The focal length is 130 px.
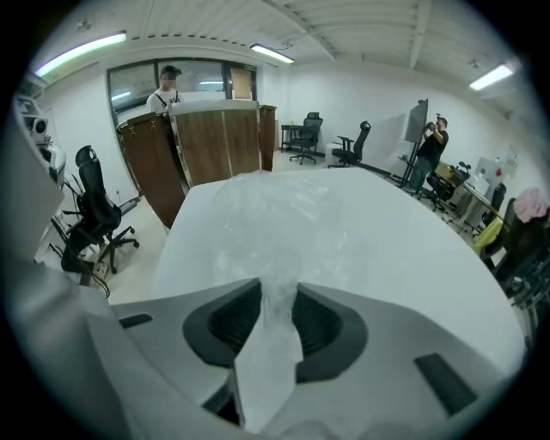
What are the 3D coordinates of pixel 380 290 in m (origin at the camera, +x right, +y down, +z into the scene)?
(0.122, 0.085, 0.115)

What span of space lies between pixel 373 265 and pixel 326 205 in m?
0.121

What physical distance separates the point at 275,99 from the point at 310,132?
1.840 m

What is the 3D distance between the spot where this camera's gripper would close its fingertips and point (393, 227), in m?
0.242

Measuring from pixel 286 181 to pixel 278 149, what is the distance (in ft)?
14.117

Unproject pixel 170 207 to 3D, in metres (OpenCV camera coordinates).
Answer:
(-0.841, -0.087, 0.861)

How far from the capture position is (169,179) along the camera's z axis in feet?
2.430

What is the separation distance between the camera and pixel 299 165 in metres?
2.820

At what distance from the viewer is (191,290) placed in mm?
141

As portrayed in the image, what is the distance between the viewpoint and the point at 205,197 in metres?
0.283

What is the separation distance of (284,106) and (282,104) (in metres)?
0.097

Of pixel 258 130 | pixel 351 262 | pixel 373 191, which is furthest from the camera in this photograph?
pixel 258 130

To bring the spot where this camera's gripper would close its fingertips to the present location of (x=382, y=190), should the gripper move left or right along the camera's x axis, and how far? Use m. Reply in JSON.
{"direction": "right", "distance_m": 0.312}

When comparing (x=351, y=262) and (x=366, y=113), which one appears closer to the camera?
(x=351, y=262)

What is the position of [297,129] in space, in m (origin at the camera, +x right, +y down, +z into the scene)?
(0.563, -2.345, 2.988)

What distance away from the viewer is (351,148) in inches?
100.52

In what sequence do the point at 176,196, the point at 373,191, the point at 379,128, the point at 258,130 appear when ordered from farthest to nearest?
the point at 379,128, the point at 258,130, the point at 176,196, the point at 373,191

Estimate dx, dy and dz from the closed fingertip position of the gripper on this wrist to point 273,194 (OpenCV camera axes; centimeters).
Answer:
(0.2, -9.8, 13.3)

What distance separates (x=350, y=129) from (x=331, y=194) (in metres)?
3.612

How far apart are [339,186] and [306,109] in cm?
408.0

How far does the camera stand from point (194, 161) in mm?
790

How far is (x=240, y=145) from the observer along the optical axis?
1.010 metres

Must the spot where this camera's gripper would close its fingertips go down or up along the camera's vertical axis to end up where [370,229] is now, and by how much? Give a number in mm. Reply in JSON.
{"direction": "up", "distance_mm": 34}

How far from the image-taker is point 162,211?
0.847 meters

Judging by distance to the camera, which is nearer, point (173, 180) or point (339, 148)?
point (173, 180)

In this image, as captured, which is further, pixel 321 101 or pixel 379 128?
pixel 321 101

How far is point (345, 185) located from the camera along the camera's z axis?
31.7 centimetres
